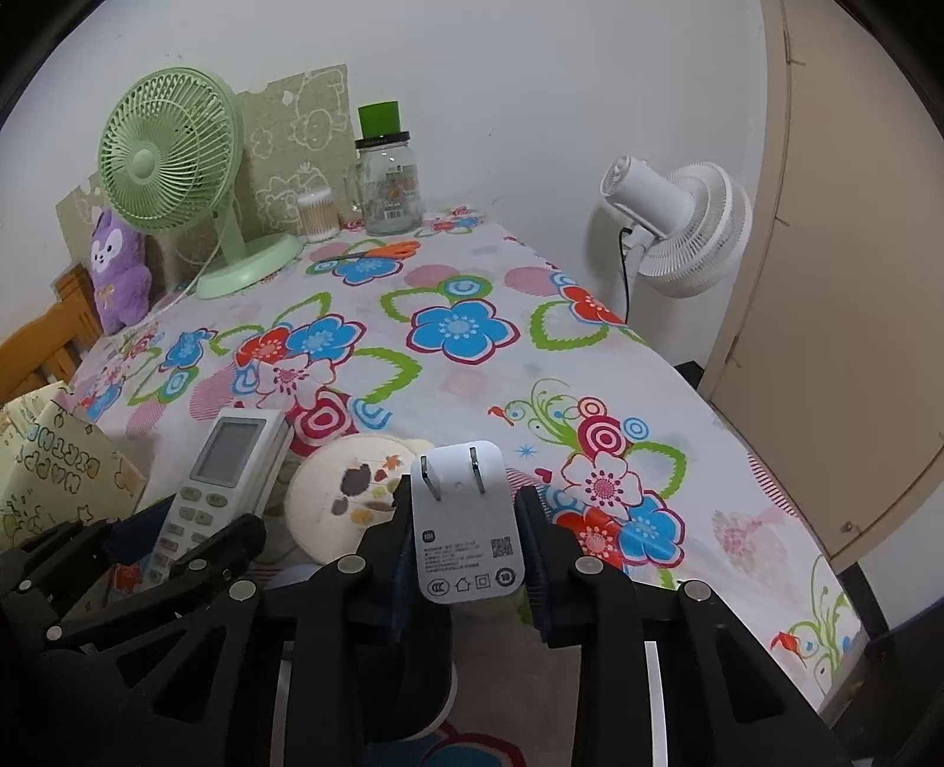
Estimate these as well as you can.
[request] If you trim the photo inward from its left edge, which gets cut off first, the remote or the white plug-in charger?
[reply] the remote
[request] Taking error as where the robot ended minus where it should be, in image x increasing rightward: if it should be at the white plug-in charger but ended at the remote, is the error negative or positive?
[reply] negative
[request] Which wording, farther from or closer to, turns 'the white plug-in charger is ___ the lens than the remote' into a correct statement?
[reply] closer to
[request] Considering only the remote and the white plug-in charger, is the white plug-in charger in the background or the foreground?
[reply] the foreground
